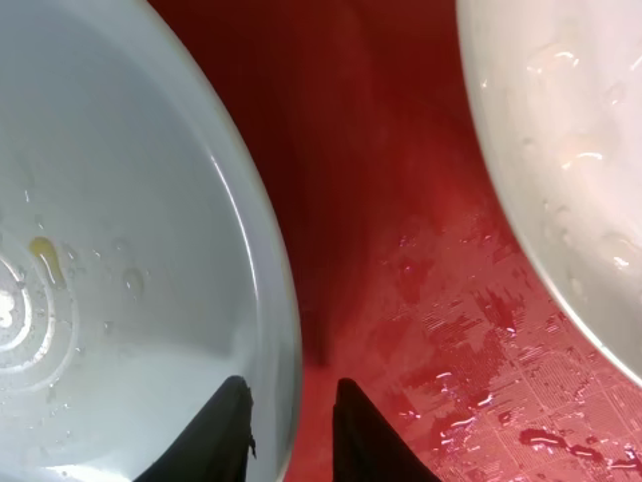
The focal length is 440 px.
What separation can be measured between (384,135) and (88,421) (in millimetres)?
114

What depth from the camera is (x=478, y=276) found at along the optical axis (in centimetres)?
9.8

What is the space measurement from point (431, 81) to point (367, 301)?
0.05m

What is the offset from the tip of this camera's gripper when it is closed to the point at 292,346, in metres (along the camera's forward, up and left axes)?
(0.010, 0.009, -0.001)

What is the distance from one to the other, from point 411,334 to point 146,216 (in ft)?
0.23

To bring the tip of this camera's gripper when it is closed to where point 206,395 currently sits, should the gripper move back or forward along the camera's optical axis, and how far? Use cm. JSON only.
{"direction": "forward", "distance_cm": 1.8}

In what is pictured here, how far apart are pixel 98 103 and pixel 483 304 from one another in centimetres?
9.9

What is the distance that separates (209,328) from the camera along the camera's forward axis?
107 mm

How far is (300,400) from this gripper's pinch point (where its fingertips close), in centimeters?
1.7

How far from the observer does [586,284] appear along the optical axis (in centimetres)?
8.2

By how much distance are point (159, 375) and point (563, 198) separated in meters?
0.10

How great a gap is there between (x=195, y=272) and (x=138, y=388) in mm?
40

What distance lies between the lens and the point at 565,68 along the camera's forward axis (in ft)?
0.26

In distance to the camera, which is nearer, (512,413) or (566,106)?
(566,106)

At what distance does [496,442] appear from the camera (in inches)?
4.27

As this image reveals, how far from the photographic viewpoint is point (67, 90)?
0.10 metres

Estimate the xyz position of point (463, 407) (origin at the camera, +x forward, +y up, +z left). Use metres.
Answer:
(0.107, -0.040, -0.034)

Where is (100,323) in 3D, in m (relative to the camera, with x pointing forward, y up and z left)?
(0.112, -0.022, 0.059)

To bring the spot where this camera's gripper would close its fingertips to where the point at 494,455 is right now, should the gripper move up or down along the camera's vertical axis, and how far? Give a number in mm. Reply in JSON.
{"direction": "down", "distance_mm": 18}

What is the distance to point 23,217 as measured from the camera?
4.19 inches

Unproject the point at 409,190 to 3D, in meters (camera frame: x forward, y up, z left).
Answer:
(0.095, 0.011, -0.019)

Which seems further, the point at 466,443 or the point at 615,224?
the point at 466,443

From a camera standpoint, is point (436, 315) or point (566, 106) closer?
point (566, 106)

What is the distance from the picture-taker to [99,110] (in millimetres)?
96

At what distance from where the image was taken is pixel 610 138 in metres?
0.08
